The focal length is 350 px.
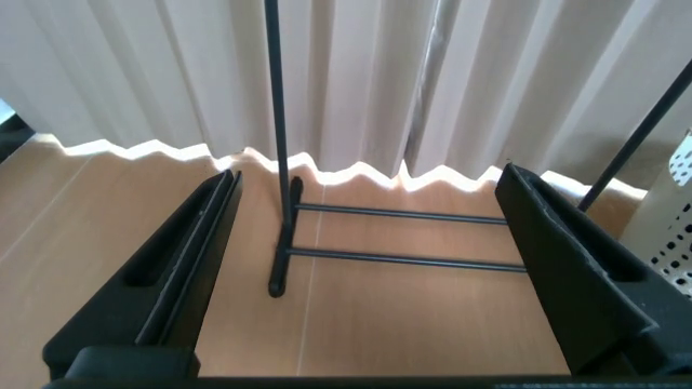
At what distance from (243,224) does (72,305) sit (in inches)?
17.71

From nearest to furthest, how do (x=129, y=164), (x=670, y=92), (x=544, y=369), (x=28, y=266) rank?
(x=670, y=92), (x=544, y=369), (x=28, y=266), (x=129, y=164)

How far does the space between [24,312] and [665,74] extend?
166.9 centimetres

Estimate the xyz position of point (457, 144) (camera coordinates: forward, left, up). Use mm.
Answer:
(1126, -358, 157)

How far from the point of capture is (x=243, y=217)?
1.067 metres

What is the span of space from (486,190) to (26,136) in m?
1.634

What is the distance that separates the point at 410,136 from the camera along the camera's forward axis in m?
1.080

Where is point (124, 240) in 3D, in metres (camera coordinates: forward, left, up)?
(0.993, 0.622, -0.133)

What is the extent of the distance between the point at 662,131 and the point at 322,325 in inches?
44.31

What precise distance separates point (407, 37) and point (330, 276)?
63.3 centimetres

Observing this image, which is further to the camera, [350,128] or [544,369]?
[350,128]

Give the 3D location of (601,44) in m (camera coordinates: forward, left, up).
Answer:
(0.835, -0.607, 0.352)

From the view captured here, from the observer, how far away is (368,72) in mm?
966

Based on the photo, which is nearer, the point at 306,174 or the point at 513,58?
the point at 513,58

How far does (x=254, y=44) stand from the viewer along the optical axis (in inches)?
35.82

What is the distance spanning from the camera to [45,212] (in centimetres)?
104.9

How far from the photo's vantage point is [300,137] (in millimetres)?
1135

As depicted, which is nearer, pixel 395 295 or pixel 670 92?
pixel 670 92

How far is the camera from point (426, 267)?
0.975m

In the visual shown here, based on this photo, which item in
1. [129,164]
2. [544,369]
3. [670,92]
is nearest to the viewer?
[670,92]

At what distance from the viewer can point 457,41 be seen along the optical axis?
855 millimetres

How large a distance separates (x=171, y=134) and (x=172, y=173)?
0.131 metres

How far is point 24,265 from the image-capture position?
918mm
